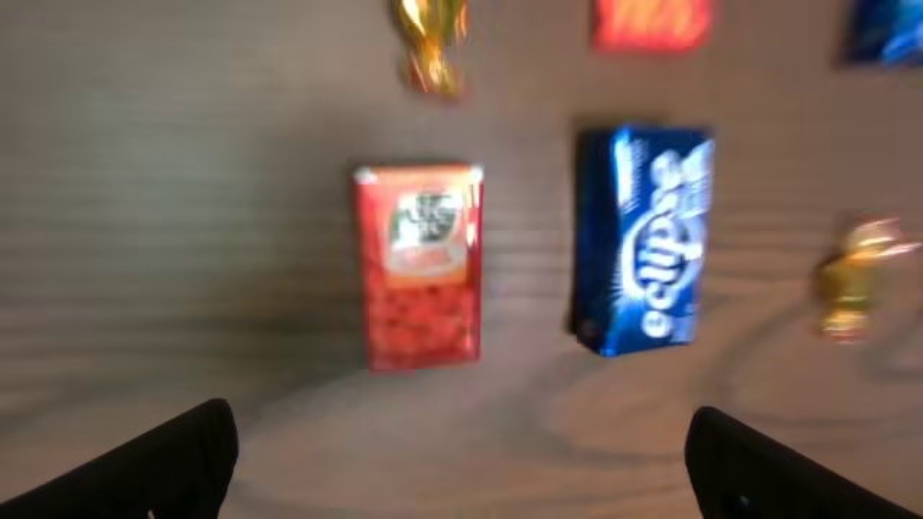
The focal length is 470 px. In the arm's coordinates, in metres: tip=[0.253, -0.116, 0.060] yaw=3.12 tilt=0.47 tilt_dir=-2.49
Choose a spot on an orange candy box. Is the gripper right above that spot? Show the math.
Orange candy box: at (420, 265)
Where the gripper would land: (393, 336)
Error right in the picture ~ 0.009 m
Error up in the picture ~ 0.023 m
Picture right, in the arm's axes = (cos(yaw), sin(yaw)) = (cos(3.12), sin(3.12)) = (-1.000, 0.022)
Picture up, in the arm's axes = (-sin(yaw), cos(yaw)) = (-0.022, -1.000)
Move = error right * picture right + error up * picture up = 0.009 * (-1.000, 0.022) + 0.023 * (-0.022, -1.000) = (-0.010, -0.023) m
Target = tip + move = (0.253, -0.116) + (-0.010, -0.023) = (0.243, -0.139) m
Distance to move = sqrt((-0.010)**2 + (-0.023)**2) = 0.025 m
Lined up (within 0.02 m)? 0.025 >= 0.02, so no
